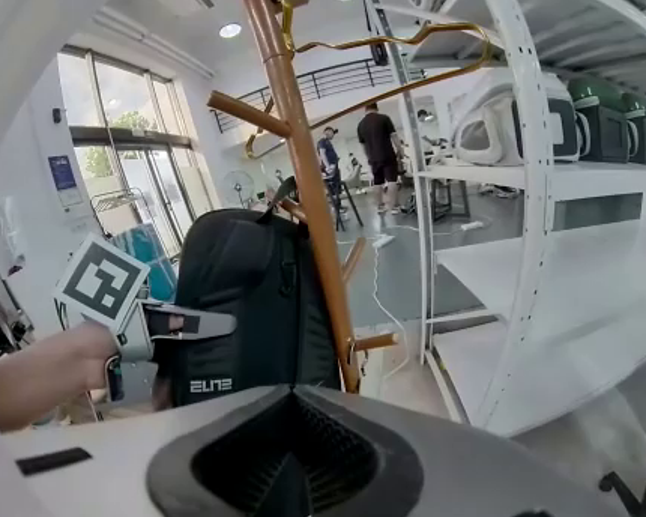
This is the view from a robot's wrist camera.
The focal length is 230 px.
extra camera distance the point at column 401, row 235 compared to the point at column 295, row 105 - 217.8 cm
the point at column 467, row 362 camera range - 93.3 cm
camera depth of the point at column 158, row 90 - 362.5 cm
